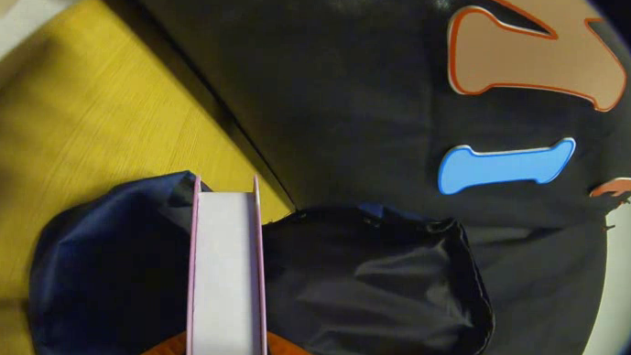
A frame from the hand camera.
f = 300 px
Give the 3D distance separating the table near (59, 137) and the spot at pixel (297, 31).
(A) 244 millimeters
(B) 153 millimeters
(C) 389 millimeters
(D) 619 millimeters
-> (A) 244 millimeters
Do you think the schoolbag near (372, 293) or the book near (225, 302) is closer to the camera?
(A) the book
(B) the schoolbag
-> (A) the book
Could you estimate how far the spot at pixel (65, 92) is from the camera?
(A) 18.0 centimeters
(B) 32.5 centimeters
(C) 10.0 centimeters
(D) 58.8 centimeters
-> (A) 18.0 centimeters
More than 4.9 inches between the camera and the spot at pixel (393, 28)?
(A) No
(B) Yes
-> (B) Yes
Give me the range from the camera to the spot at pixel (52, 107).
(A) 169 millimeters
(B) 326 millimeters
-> (A) 169 millimeters
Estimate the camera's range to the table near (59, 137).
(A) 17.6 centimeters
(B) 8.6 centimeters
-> (A) 17.6 centimeters
